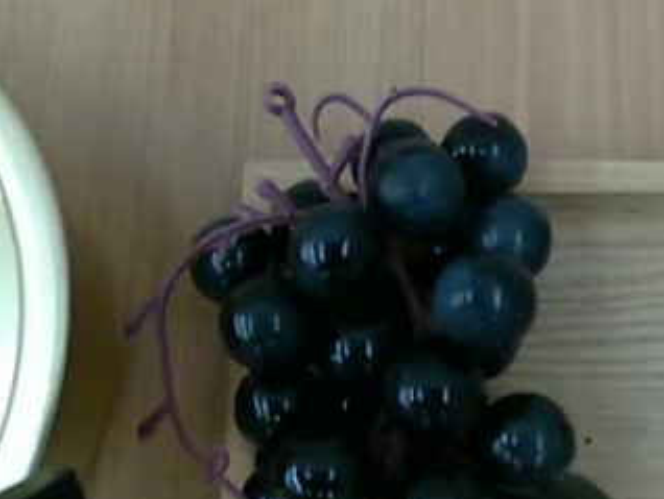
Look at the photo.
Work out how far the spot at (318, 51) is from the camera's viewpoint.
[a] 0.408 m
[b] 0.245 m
[b]
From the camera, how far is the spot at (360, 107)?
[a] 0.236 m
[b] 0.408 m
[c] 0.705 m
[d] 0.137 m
[a]
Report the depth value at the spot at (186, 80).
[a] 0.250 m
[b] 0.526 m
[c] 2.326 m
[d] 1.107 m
[a]
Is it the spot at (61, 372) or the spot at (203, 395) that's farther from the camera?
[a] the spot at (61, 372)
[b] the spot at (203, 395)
[b]
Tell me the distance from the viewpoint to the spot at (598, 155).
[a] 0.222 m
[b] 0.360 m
[a]
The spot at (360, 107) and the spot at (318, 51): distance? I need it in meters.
0.023 m
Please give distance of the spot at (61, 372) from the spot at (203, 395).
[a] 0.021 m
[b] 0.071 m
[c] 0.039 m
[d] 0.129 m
[b]
